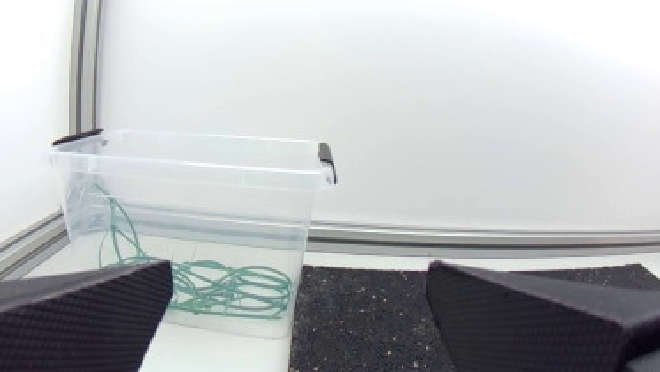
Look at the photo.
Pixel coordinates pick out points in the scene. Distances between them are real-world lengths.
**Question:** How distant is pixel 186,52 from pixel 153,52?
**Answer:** Around 59 mm

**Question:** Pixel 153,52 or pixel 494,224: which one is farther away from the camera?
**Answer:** Pixel 494,224

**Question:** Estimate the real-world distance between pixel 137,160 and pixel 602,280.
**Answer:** Around 641 mm

